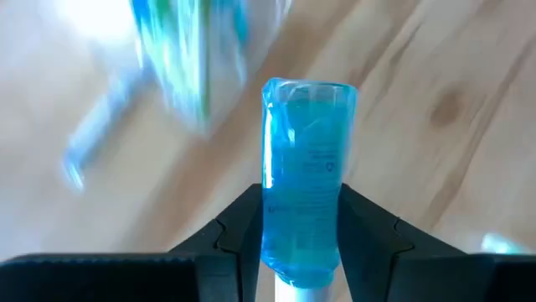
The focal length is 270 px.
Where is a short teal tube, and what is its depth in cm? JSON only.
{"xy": [303, 175], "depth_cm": 9.3}
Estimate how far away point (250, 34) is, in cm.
24.4
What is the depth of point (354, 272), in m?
0.08
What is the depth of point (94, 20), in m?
0.26
